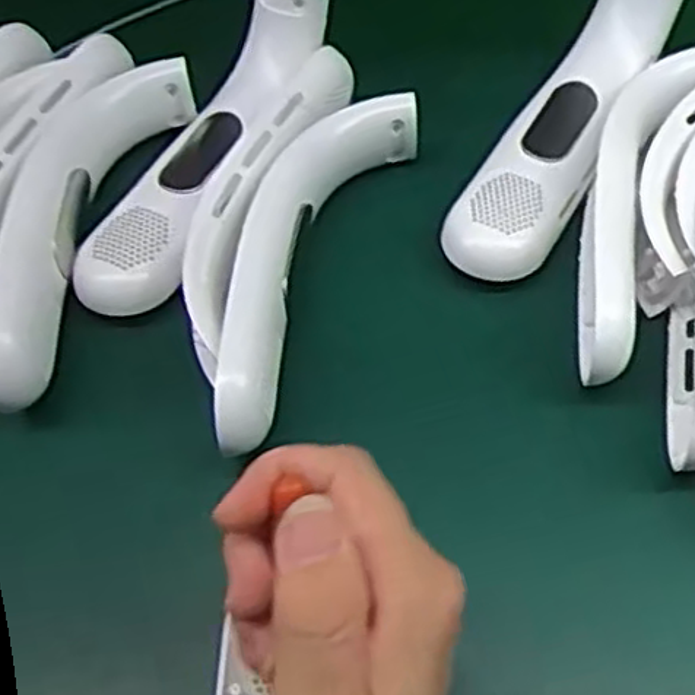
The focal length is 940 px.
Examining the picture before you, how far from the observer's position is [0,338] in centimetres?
41.0

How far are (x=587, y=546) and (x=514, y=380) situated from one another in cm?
8.0

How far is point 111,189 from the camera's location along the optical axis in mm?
486

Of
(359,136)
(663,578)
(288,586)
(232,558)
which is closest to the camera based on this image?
(288,586)

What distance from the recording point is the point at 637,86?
0.466 m

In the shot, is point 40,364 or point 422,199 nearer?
point 40,364

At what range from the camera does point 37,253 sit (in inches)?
17.02

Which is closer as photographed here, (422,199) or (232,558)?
(232,558)

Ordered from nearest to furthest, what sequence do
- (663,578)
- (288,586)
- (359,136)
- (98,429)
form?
1. (288,586)
2. (663,578)
3. (98,429)
4. (359,136)

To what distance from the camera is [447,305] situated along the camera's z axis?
45.1 centimetres

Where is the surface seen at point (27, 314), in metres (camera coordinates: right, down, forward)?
(-0.142, -0.015, 0.417)

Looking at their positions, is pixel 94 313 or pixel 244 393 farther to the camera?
pixel 94 313

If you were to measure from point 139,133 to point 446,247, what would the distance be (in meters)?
0.175

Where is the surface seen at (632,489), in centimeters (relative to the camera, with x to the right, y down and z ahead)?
(12.2, 6.1, 40.1)

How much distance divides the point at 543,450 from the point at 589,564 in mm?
52

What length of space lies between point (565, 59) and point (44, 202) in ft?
0.936

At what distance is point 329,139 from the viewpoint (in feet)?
1.515

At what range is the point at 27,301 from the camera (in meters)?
0.420

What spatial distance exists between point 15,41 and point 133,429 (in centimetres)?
23.2

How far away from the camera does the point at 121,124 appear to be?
0.488m

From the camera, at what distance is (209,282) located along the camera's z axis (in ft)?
1.356

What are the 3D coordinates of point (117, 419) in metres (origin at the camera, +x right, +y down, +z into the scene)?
(-0.105, 0.033, 0.429)

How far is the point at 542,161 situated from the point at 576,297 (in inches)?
2.93
